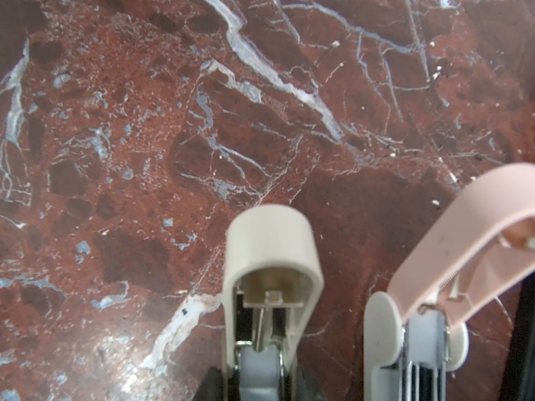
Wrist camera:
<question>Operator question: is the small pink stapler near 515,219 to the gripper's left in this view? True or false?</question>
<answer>False</answer>
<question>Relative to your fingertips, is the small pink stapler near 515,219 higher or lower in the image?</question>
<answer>Higher</answer>
